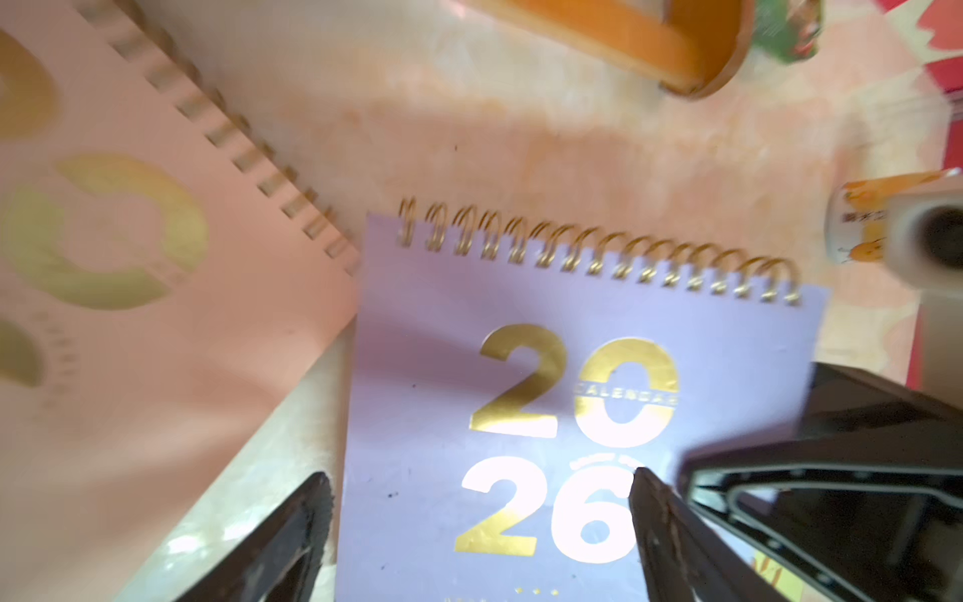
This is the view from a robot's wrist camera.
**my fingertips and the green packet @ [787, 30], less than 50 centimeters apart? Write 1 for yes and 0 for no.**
1

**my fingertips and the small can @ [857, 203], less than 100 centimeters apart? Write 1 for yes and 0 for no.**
1

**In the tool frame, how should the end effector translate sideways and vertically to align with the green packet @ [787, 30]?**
19.8 centimeters to the right and 13.1 centimeters up

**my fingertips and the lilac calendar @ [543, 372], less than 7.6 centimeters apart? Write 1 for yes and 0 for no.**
1

